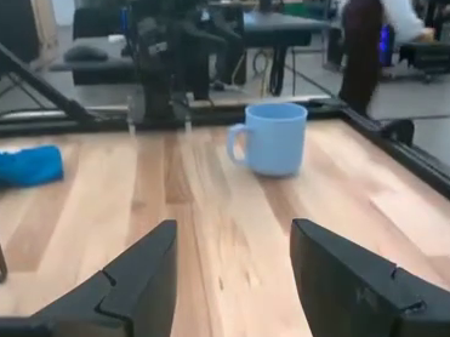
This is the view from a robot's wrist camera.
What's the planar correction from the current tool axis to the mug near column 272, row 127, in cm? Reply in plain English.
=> The in-plane displacement from the gripper axis to the mug near column 272, row 127 amounts to 8.9 cm to the right and 8.3 cm down.
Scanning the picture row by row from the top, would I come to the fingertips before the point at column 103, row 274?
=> Yes.
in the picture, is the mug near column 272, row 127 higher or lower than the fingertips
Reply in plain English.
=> In the picture, the mug near column 272, row 127 appears higher than the fingertips.
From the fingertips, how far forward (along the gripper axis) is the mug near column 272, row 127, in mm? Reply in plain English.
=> Depth-wise, along the approach, the mug near column 272, row 127 lies in front of the fingers by 417 mm.
